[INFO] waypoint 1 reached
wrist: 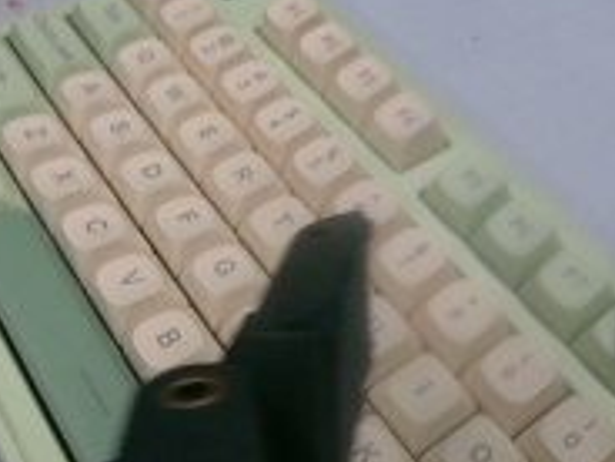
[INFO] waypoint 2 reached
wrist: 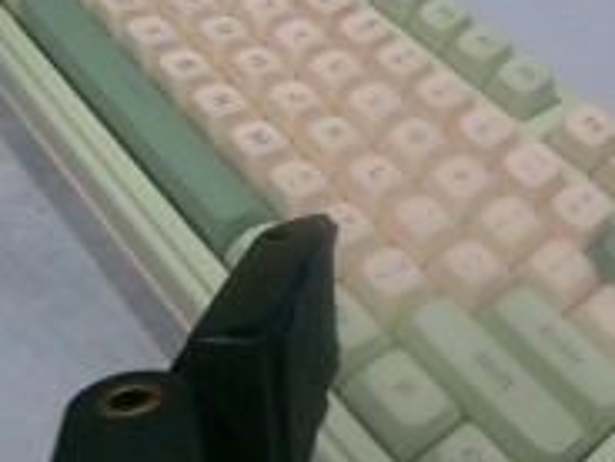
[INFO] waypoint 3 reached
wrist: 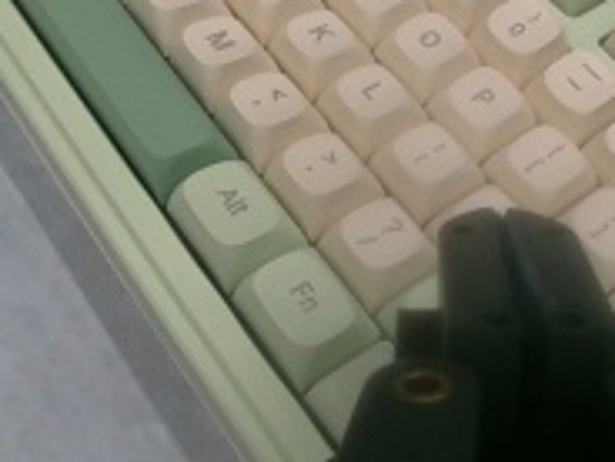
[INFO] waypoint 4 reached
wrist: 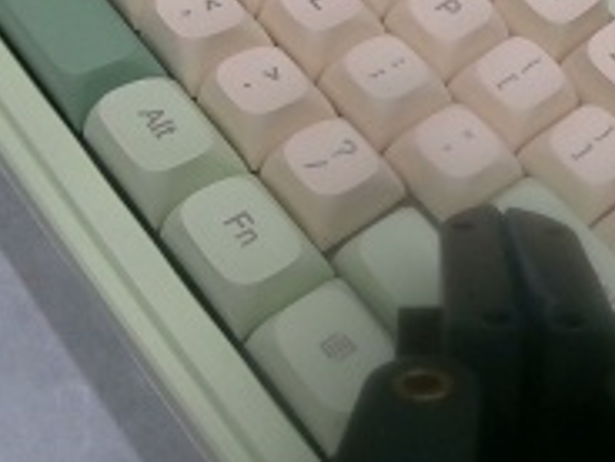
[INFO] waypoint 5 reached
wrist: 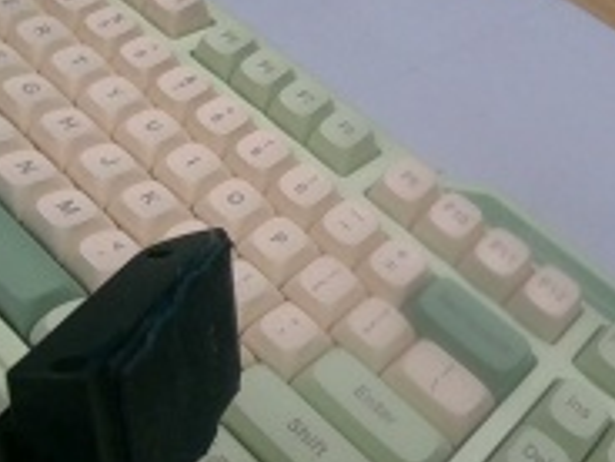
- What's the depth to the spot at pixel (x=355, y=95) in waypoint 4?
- 12.5 centimeters
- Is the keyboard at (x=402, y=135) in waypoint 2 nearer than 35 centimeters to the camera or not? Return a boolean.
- true
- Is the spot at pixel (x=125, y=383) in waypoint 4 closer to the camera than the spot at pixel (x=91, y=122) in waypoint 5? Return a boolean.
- true
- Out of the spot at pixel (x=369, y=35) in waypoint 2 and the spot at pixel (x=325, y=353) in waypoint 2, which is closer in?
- the spot at pixel (x=325, y=353) in waypoint 2
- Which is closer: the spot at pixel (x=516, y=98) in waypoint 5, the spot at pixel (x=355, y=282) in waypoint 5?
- the spot at pixel (x=355, y=282) in waypoint 5
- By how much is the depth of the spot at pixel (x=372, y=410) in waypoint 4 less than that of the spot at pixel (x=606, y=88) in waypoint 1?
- 20.6 centimeters
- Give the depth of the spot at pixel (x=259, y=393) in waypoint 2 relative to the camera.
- 7.5 centimeters
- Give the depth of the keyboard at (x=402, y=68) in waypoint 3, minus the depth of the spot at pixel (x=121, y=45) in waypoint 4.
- 2.8 centimeters
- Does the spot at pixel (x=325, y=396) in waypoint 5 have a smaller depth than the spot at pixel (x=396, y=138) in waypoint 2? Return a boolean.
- true
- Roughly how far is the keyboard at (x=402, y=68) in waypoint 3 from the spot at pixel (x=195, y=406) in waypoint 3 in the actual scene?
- 8.2 centimeters
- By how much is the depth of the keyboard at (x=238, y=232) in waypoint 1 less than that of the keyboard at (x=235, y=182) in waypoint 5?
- 3.4 centimeters
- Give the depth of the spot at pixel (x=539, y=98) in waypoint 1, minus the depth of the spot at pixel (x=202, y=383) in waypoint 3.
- 13.4 centimeters
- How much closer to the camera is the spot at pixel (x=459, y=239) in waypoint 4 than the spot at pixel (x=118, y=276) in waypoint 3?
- 7.1 centimeters
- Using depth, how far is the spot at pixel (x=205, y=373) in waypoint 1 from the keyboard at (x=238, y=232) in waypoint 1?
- 11.6 centimeters
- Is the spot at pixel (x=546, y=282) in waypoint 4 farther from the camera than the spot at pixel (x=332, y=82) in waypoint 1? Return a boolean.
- false
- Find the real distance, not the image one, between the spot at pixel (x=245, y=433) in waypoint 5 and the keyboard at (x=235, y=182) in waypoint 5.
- 7.9 centimeters
